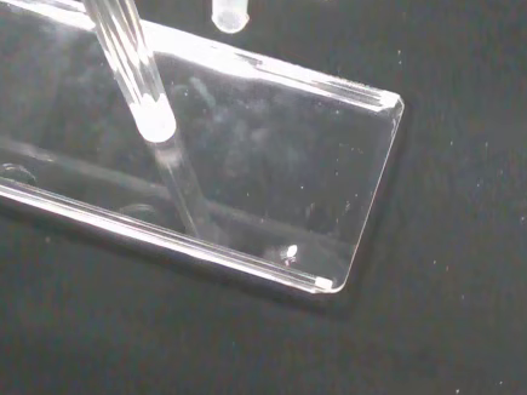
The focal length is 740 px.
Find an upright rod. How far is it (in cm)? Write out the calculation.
Position in the image: (132, 64)
Edges: (113, 71), (153, 54)
Span in pixels = √((153 - 113)² + (71 - 54)²) = 43 px
Physical span ≈ 1.6 cm
Depth = focal length × physical span / span in pixels = 740 × 1.6 / 43 = 27.5 cm
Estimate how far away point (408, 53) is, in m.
0.339
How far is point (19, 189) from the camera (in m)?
0.317
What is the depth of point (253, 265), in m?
0.307
